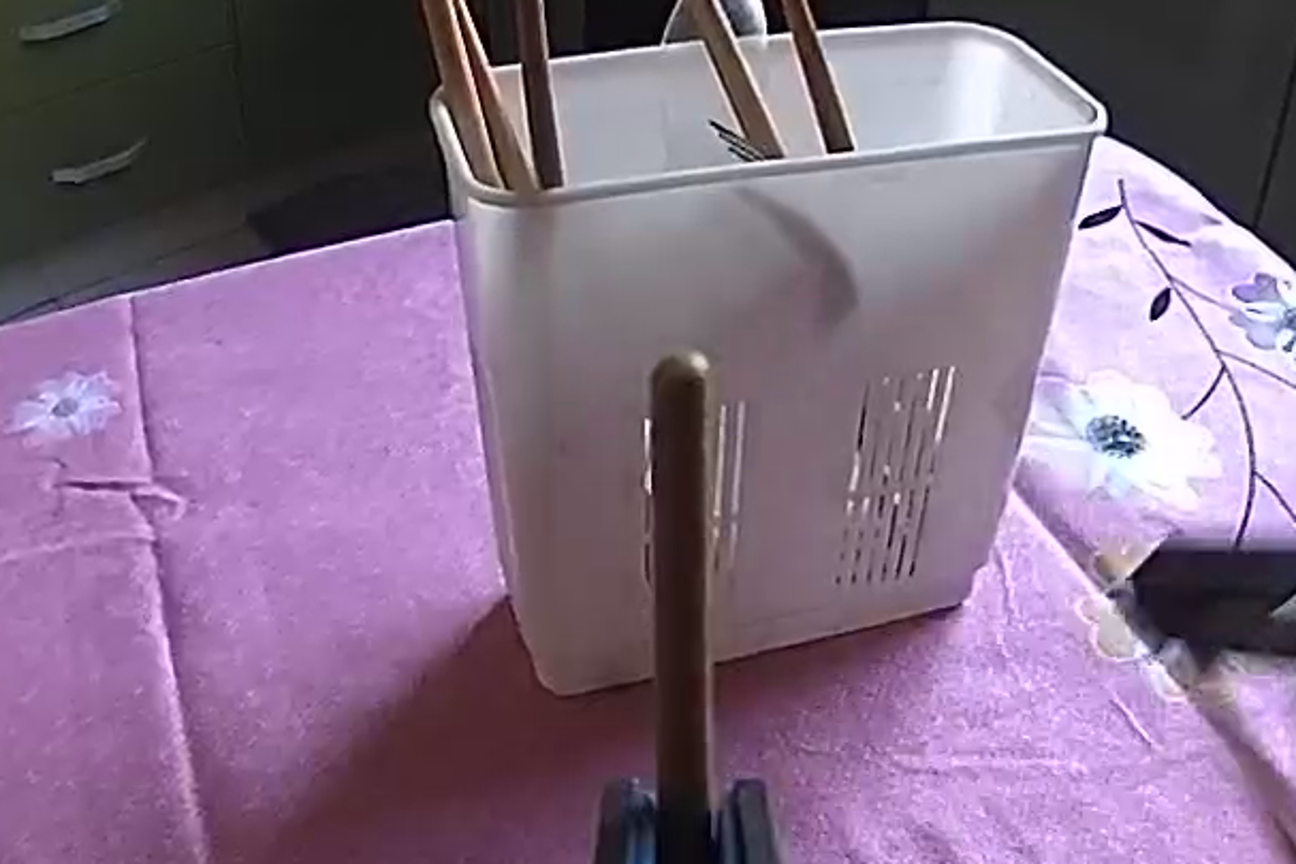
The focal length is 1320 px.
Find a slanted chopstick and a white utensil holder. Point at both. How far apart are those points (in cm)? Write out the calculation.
Slanted chopstick: pixel (801, 24), depth ≈ 29.9 cm
White utensil holder: pixel (874, 293), depth ≈ 28.8 cm
Difference across the image ≈ 6.9 cm
Depth difference = 29.9 − 28.8 = 1.1 cm
Straight-line distance = √(difference across the image² + depth difference²) = √(6.9² + 1.1²) = 7.0 cm
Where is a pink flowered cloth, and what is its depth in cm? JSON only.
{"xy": [184, 745], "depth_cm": 34.2}
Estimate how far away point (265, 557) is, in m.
0.395
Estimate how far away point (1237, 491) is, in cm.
42.5
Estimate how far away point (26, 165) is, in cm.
163.9
